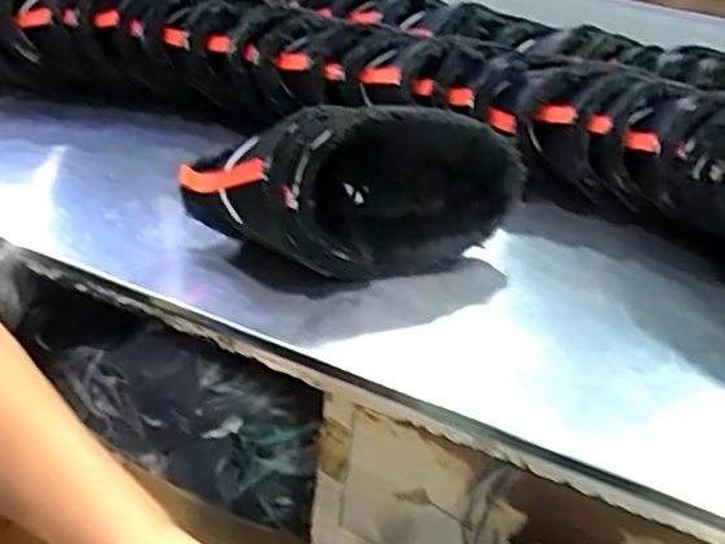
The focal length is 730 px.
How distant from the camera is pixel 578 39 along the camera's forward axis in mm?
898

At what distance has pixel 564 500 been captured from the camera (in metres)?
0.501

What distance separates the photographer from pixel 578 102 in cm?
74.9

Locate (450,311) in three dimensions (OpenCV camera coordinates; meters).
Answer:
(0.071, 0.032, 0.597)

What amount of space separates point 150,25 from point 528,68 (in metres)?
0.428

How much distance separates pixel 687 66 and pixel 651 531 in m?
0.582

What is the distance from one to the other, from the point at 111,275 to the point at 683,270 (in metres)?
0.510

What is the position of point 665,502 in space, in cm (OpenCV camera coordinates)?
(19.1, 14.6, 46.3)

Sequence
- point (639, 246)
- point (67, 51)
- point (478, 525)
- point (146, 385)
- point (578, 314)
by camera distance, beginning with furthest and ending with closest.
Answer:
point (146, 385) → point (67, 51) → point (639, 246) → point (578, 314) → point (478, 525)

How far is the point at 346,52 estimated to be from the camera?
790 mm

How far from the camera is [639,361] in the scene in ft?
1.827

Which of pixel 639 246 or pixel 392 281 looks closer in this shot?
pixel 392 281

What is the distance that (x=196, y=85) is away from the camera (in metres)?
0.861

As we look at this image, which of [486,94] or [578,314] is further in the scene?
[486,94]

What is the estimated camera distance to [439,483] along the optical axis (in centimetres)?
54.6

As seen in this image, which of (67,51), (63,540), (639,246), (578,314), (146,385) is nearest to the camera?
(63,540)

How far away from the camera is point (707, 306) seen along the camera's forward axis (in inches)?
24.79

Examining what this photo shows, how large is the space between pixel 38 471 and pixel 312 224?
0.907ft

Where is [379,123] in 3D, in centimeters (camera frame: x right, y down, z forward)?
(1.4, -11.8, 58.5)

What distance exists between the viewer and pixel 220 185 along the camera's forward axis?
60.1 cm

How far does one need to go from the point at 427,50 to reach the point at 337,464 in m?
0.451

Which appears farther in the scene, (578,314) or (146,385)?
(146,385)

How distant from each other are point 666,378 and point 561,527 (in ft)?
0.452
